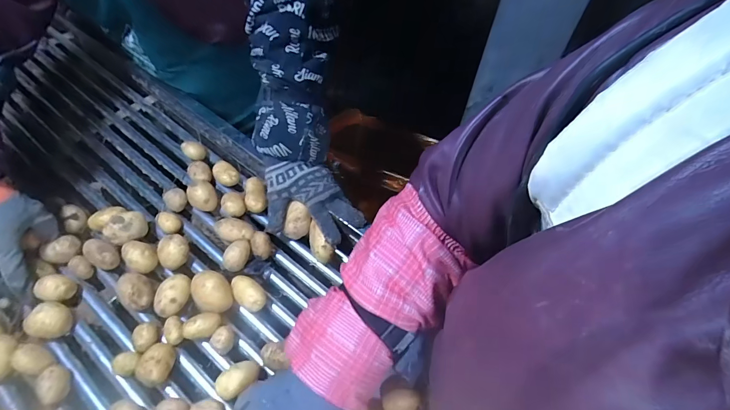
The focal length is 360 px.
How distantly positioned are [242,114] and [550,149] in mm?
648

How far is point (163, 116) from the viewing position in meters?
0.707

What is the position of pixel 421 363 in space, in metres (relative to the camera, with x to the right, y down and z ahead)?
(0.061, 0.173, 0.389)

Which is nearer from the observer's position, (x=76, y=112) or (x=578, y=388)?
(x=578, y=388)

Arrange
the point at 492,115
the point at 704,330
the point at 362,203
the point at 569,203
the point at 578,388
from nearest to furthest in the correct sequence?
the point at 704,330, the point at 578,388, the point at 569,203, the point at 492,115, the point at 362,203

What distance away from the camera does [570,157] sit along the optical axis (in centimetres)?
19.0

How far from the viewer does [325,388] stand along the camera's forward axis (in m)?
0.322

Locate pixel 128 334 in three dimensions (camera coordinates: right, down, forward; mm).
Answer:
(-319, 175, 483)

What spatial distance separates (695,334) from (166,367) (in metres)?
0.497

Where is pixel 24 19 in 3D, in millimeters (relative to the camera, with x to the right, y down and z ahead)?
(-472, -257, 496)

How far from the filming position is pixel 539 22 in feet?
1.460

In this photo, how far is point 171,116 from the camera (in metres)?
0.713

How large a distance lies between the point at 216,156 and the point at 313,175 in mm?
235

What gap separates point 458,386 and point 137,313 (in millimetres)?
437

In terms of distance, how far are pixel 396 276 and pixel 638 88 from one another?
239 millimetres

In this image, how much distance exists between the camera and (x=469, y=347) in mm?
249

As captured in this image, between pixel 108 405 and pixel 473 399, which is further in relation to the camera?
pixel 108 405

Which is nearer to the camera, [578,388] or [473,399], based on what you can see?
[578,388]

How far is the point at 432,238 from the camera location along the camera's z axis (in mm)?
339

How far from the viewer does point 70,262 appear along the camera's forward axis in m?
0.499

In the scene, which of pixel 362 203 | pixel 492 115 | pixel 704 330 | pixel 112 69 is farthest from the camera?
pixel 362 203

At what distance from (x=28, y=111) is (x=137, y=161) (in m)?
0.259

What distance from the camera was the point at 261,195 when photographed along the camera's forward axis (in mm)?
588
